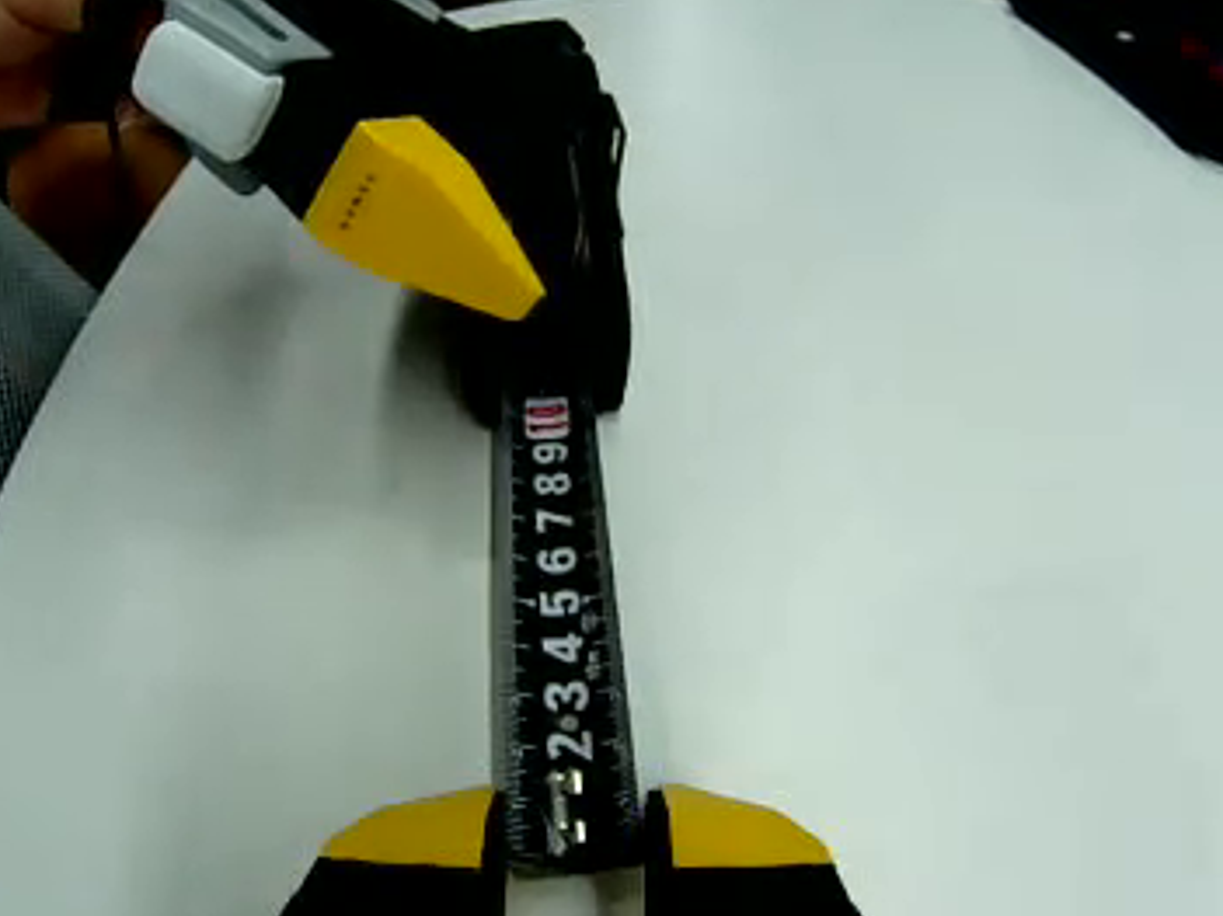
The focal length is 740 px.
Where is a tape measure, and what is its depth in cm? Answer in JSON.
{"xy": [562, 764], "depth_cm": 11.2}
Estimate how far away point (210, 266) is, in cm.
26.6
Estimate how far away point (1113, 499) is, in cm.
15.9
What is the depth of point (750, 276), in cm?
22.5
